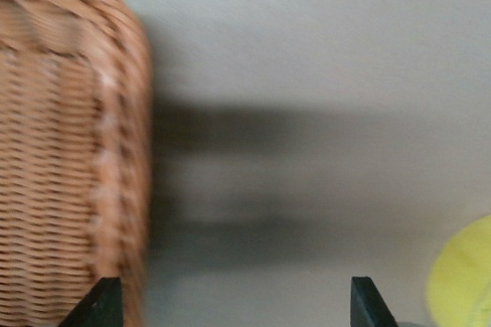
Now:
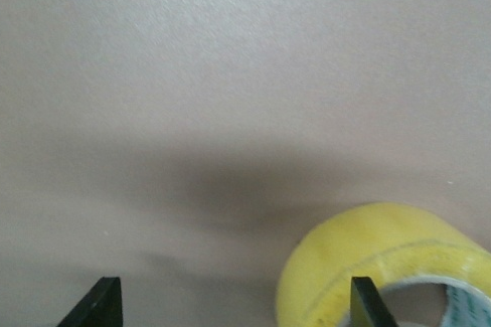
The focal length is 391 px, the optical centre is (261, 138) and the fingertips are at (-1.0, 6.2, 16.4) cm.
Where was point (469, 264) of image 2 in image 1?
out of view
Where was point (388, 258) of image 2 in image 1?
out of view
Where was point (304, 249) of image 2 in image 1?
[447, 258]
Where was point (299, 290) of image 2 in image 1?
[458, 290]
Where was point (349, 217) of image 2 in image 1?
[478, 231]
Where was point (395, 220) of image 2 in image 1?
out of view
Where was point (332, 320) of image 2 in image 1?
out of view
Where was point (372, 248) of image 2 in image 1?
out of view
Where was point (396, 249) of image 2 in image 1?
out of view
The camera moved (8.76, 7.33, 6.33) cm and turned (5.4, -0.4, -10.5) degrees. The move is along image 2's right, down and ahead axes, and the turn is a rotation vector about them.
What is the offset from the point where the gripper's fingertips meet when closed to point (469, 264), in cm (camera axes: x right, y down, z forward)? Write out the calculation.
Match in image 1: out of view, so can't triangulate
Depth ≈ 15.3 cm
Right of the camera = (x - centre x) · depth / focal length = (469 - 261) · 15.3 / 391 = 8.1 cm
Down from the camera = (y - centre y) · depth / focal length = (264 - 138) · 15.3 / 391 = 4.9 cm
Offset = (right, down, depth) - fingertips = (8.1, 4.9, 15.3) - (-1.0, 6.2, 16.4) = (9.1, -1.3, -1.1) cm
Between the fingers? no
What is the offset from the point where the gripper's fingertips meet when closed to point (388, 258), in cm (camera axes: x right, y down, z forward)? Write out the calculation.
Match in image 1: out of view, so can't triangulate
Depth ≈ 15.0 cm
Right of the camera = (x - centre x) · depth / focal length = (388 - 261) · 15.0 / 391 = 4.9 cm
Down from the camera = (y - centre y) · depth / focal length = (258 - 138) · 15.0 / 391 = 4.6 cm
Offset = (right, down, depth) - fingertips = (4.9, 4.6, 15.0) - (-1.0, 6.2, 16.4) = (5.9, -1.6, -1.4) cm
Between the fingers? no
